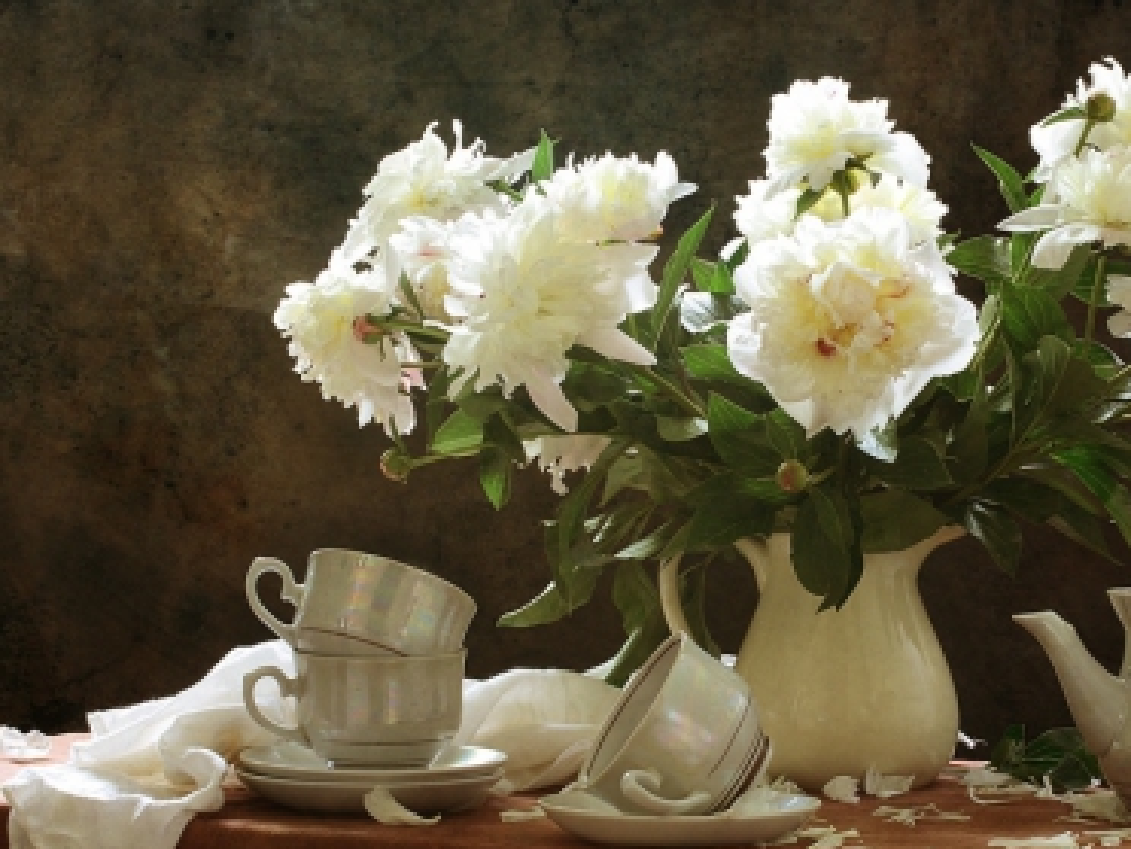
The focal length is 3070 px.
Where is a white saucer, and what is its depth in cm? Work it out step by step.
Position in the image: (682, 829)
Edges: (554, 820), (810, 817)
Span in pixels = sqrt((810 - 554)**2 + (820 - 817)**2) = 256 px
Actual span ~ 12.5 cm
Depth = focal length * actual span / span in pixels = 3070 * 12.5 / 256 = 149.9 cm
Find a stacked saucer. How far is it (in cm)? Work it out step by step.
Position in the image: (354, 783)
Edges: (238, 777), (497, 780)
Span in pixels = sqrt((497 - 238)**2 + (780 - 777)**2) = 259 px
Actual span ~ 13.5 cm
Depth = focal length * actual span / span in pixels = 3070 * 13.5 / 259 = 160.0 cm
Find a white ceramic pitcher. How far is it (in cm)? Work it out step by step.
Position in the image: (843, 667)
Edges: (667, 561), (944, 765)
Span in pixels = sqrt((944 - 667)**2 + (765 - 561)**2) = 344 px
Actual span ~ 19.5 cm
Depth = focal length * actual span / span in pixels = 3070 * 19.5 / 344 = 174.0 cm
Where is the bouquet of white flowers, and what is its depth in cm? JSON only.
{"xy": [834, 333], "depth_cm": 156.4}
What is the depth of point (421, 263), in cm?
171.7
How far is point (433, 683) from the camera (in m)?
1.629
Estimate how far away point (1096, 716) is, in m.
1.629
